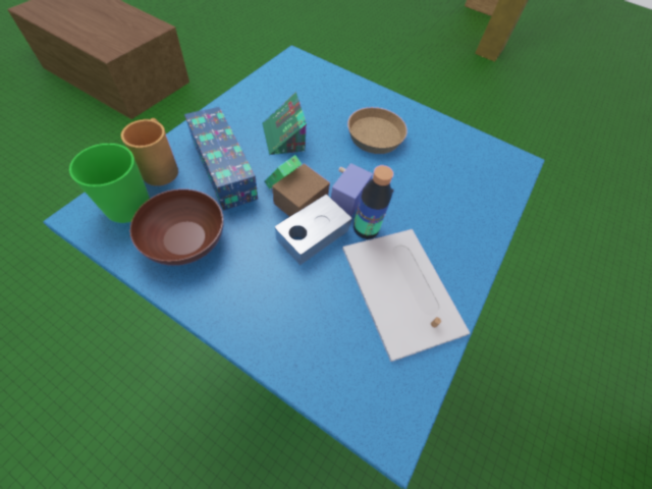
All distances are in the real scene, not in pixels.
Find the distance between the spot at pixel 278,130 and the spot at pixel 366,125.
20.9 cm
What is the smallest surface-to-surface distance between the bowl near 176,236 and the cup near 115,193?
1.9 cm
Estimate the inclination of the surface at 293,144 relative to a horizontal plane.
90°
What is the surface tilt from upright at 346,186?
89°
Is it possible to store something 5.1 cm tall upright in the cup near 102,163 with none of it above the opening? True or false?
true
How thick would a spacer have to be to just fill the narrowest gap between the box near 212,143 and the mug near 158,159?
4.7 cm
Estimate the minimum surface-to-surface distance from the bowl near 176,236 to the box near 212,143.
1.4 cm
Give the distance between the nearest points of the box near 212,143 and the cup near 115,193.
11.0 cm
